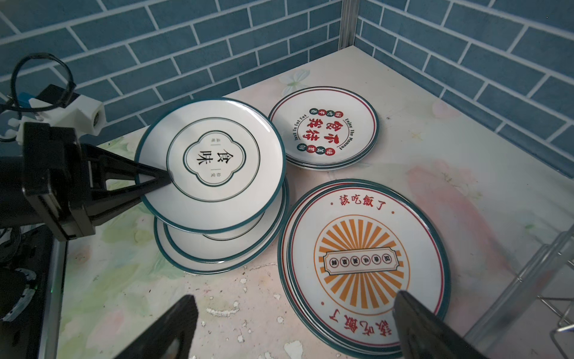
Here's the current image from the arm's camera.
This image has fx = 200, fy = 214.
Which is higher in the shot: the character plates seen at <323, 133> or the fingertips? the character plates seen at <323, 133>
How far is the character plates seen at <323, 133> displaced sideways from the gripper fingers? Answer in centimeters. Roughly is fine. 6 centimeters to the right
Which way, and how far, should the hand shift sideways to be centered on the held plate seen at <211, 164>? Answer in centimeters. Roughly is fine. 10 centimeters to the left
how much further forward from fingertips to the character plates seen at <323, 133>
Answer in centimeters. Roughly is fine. 32 centimeters
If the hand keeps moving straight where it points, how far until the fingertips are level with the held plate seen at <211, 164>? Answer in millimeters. 180 millimeters
